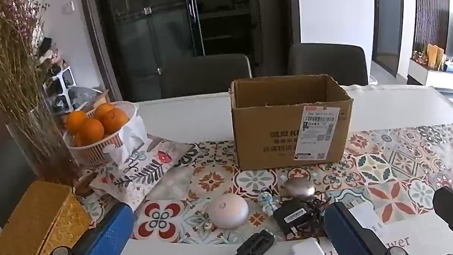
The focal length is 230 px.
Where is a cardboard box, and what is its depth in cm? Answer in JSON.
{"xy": [278, 114], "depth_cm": 41.4}
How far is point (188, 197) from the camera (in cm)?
46.4
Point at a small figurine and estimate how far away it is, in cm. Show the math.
Pixel: (265, 197)
Edges: (261, 191), (272, 213)
Apparent span = sqrt((272 - 261)**2 + (213 - 191)**2) = 25 px
Actual span ~ 4.5 cm
Depth = focal length * actual span / apparent span = 230 * 4.5 / 25 = 41.4 cm
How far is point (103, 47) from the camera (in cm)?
158.5
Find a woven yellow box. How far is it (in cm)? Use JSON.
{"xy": [48, 220], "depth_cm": 31.4}
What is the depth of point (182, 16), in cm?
151.9
